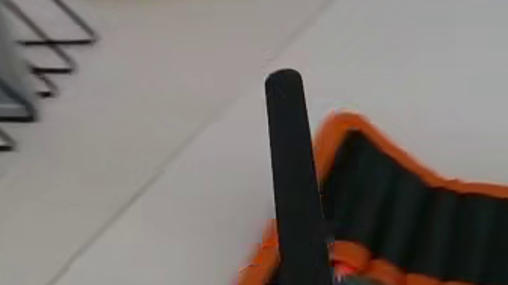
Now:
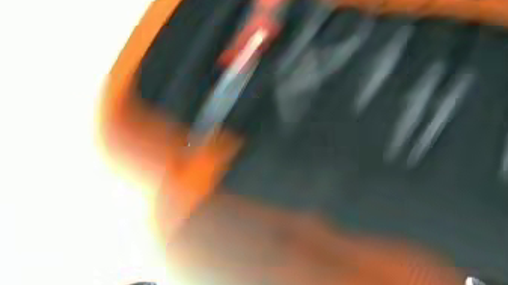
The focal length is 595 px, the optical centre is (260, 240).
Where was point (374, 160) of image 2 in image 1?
out of view
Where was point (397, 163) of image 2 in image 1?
out of view
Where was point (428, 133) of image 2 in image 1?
out of view
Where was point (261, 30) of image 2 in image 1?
out of view
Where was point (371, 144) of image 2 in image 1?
out of view
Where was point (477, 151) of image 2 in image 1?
out of view
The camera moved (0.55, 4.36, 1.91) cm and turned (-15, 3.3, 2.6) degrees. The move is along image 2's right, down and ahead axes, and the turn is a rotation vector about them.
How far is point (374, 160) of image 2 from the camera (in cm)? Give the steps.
In image 1: out of view, so can't triangulate
Depth by eye ≈ 17.5 cm
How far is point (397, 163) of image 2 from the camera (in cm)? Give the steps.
In image 1: out of view, so can't triangulate
Depth by eye ≈ 17.4 cm
